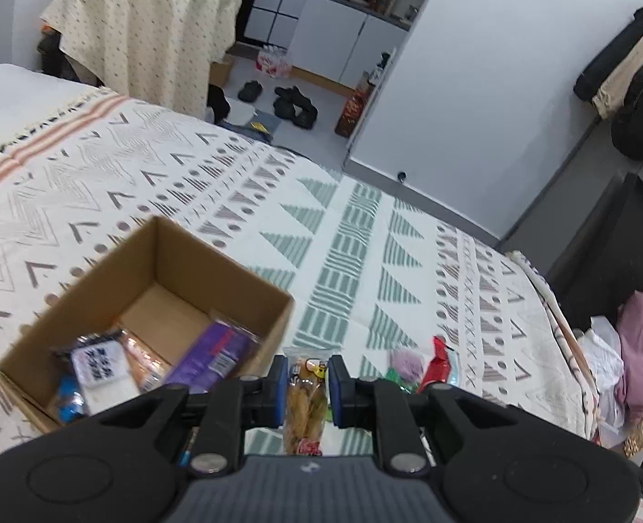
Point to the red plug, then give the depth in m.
I don't see any red plug in this image.
I'm wondering how far point (400, 380) is from point (327, 17). Round it. Use a full sentence.
The real-world distance between point (327, 17) and point (400, 380) is approximately 2.69 m.
Quick one: point (90, 31) or the floor seen at (312, 140), which is farther out from the camera? Use a full sentence.
Of the floor seen at (312, 140) and point (90, 31), the one with the larger depth is the floor seen at (312, 140).
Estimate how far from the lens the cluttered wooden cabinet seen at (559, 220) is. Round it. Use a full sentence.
I don't see the cluttered wooden cabinet anywhere in the frame.
